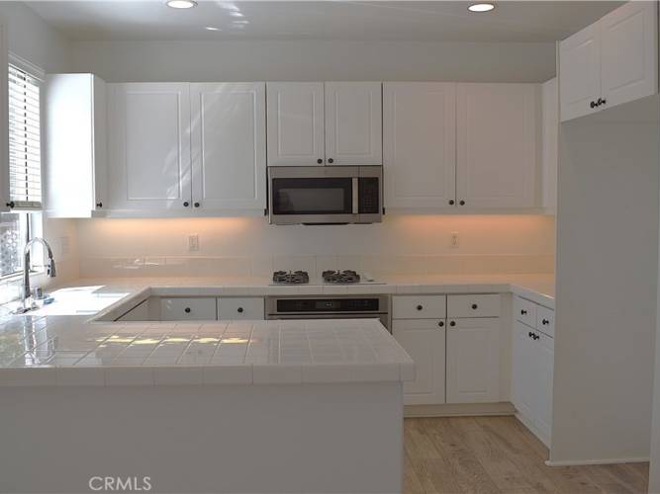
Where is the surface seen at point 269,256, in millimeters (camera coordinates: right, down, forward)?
(-430, 67, 4664)

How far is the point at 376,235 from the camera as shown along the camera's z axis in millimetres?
4684

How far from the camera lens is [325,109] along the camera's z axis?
14.0 feet

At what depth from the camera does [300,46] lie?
4.59 m

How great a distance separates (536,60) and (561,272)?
1.95 metres

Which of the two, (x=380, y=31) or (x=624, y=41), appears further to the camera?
(x=380, y=31)

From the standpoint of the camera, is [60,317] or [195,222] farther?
[195,222]

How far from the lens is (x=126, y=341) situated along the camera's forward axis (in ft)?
7.53

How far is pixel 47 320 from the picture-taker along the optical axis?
2769 mm

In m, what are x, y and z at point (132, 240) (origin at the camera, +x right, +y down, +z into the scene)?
(-1.40, -0.05, 4.62)

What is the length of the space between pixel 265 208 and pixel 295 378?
242cm

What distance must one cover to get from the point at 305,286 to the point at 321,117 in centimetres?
111

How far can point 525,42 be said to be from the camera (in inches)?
184

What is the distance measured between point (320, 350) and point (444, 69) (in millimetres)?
3076

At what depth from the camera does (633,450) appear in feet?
11.7

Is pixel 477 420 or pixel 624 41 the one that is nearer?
pixel 624 41

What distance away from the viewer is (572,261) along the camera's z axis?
3.44 m

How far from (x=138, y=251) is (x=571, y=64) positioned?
304 cm

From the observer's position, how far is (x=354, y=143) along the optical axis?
4.29 metres

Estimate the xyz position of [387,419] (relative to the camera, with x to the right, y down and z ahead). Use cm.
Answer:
(18, 55, 207)

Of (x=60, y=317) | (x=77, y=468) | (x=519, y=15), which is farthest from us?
(x=519, y=15)

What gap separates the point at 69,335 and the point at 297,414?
0.97 meters

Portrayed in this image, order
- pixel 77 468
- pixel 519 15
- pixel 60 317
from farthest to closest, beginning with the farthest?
pixel 519 15, pixel 60 317, pixel 77 468
